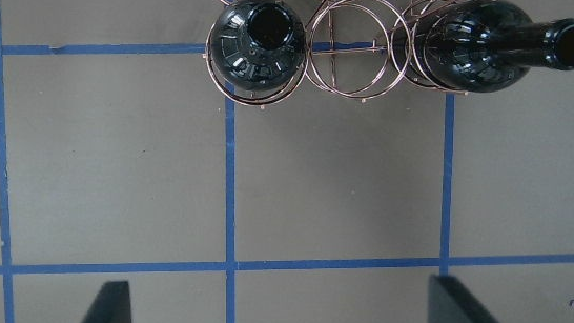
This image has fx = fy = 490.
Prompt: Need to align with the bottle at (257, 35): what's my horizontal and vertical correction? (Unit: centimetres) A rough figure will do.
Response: It needs 0cm left and 9cm up.

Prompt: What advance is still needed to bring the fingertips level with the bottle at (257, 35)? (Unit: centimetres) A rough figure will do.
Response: 11cm forward.

